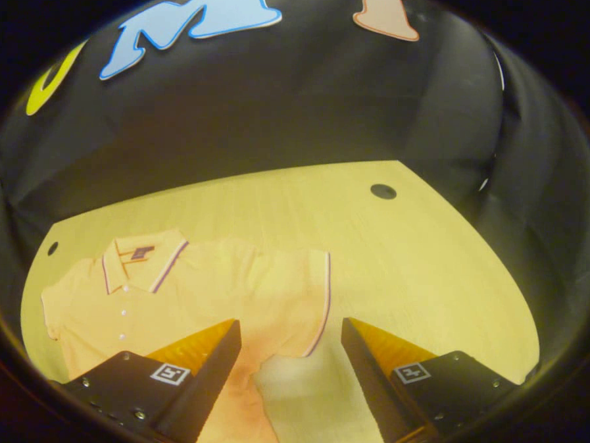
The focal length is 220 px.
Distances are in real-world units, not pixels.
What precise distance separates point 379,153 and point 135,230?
2.033 feet

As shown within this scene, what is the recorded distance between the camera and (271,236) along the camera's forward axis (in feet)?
1.041

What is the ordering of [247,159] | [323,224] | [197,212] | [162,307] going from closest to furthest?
[162,307] < [323,224] < [197,212] < [247,159]

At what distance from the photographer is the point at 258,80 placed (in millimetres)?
331

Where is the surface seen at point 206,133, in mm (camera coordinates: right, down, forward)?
(-190, -217, 392)

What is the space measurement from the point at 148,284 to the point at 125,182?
1.172 ft

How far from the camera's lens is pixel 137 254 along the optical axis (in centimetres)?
28.3

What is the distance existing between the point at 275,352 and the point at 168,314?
14.5 centimetres

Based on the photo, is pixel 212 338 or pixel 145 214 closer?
pixel 212 338

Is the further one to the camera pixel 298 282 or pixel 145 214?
pixel 145 214

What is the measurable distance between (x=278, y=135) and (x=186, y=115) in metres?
0.211

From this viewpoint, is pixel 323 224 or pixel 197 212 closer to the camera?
pixel 323 224

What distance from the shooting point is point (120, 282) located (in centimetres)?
23.0

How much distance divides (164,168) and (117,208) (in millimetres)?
187

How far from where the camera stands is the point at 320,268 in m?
0.264

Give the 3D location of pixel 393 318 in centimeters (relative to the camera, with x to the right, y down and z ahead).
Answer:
(11.2, 12.3, 19.8)

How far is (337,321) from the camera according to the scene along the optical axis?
0.666 ft

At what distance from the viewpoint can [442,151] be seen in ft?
1.461

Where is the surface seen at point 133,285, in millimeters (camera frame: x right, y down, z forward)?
(-241, 103, 232)

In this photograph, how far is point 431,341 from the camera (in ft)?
0.538

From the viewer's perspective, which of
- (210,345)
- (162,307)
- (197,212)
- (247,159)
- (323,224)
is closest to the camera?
(210,345)

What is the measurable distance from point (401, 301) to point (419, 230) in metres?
0.158

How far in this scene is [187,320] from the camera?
0.200 m
